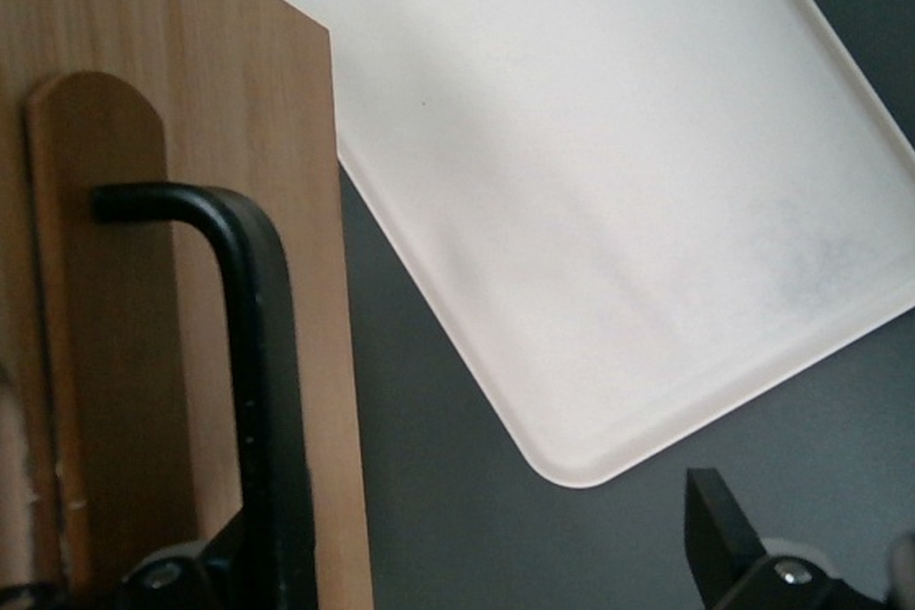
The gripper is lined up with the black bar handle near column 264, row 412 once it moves 38 mm left and 32 mm up.
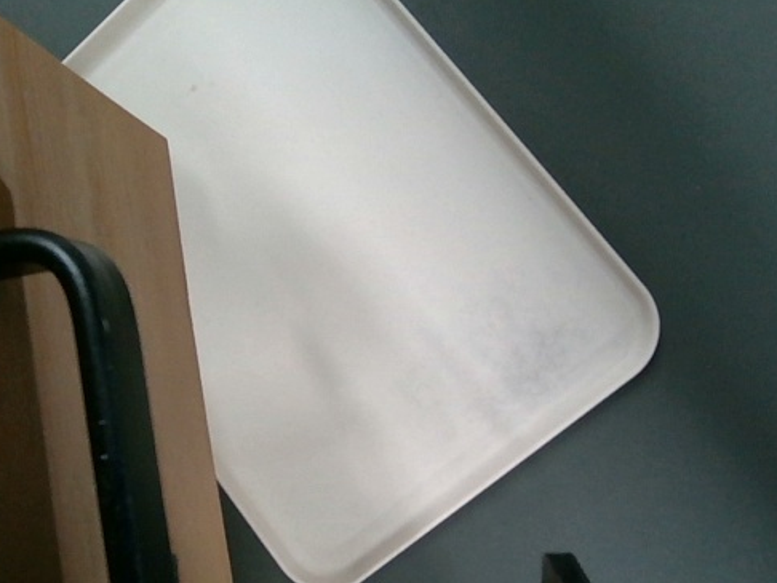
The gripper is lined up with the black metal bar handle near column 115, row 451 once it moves 41 mm left and 40 mm up.
